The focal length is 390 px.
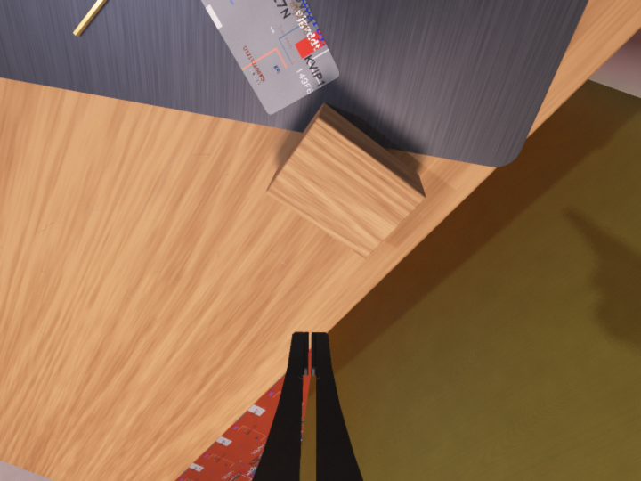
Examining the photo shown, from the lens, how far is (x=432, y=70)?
0.235 meters

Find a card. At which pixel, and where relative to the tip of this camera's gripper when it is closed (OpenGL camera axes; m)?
(275, 47), offset (-0.023, 0.154, -0.085)

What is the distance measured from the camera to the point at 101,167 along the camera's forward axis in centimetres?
29.1

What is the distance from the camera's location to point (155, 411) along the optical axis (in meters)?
0.456

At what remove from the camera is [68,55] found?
250 mm

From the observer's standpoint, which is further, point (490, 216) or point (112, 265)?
point (490, 216)

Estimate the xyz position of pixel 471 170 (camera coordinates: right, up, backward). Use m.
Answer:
(0.104, 0.048, -0.267)

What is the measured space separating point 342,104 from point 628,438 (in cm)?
39.9

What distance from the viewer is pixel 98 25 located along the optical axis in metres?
0.238

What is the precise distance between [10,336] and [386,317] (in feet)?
2.170

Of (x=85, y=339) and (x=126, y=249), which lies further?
(x=85, y=339)

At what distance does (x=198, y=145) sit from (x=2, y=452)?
0.580 m

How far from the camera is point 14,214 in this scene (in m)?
0.322

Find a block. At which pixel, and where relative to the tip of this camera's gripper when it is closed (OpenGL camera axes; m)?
[345,183], offset (0.020, 0.072, -0.089)

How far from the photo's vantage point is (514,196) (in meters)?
0.704

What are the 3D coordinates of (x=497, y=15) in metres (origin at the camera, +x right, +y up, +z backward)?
(0.099, 0.126, -0.217)

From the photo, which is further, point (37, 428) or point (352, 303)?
point (37, 428)

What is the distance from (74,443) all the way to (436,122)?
0.592 m

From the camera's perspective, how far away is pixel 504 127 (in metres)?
0.248
